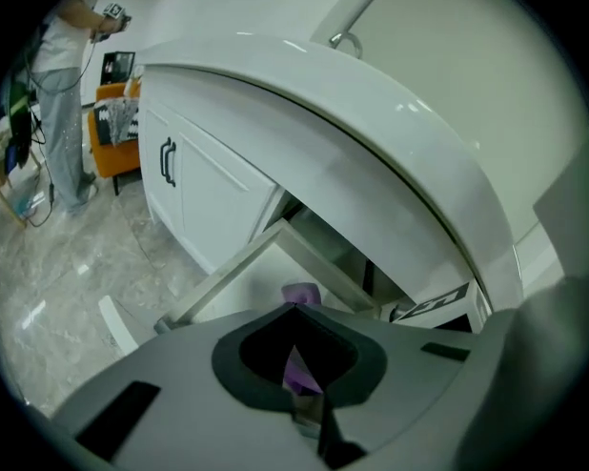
distance camera pixel (389, 241)
Report lengths in millimeters. No need to be exact. Answer in a sentence.
Answer:
Seen from the camera, pixel (389, 241) lies at a depth of 145 mm.
Distance, pixel (310, 263) to pixel (275, 263) in millimeters? No need to be exact. Answer in a sentence.
Answer:
The 3D distance between pixel (310, 263) and pixel (275, 263) comes to 64 mm.
How far is the black handle near (166, 163) from where the picture was taken in millimeters? No need to be exact. Answer in a sentence.
Answer:
Along the camera's viewing axis, the black handle near (166, 163) is 247 mm out.
From the black handle near (166, 163), how far is pixel (389, 241) in millimeters? No need to be exact. Answer in a sentence.
Answer:
The 3D distance between the black handle near (166, 163) and pixel (389, 241) comes to 454 mm.
Which has more distance from the camera: pixel (310, 263) or pixel (176, 317)? Answer in a sentence.
Answer:
Of pixel (176, 317) and pixel (310, 263), the one with the larger depth is pixel (310, 263).
